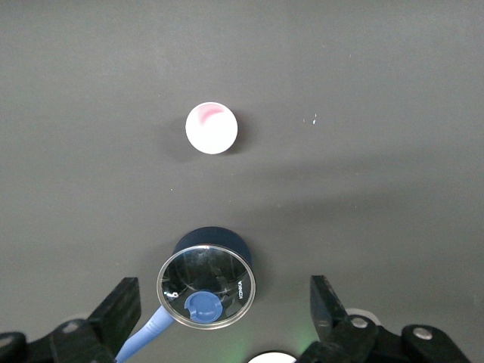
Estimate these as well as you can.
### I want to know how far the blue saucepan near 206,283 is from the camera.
506 mm

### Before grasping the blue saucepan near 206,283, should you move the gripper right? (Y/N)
N

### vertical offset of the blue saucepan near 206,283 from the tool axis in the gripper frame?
139 mm down

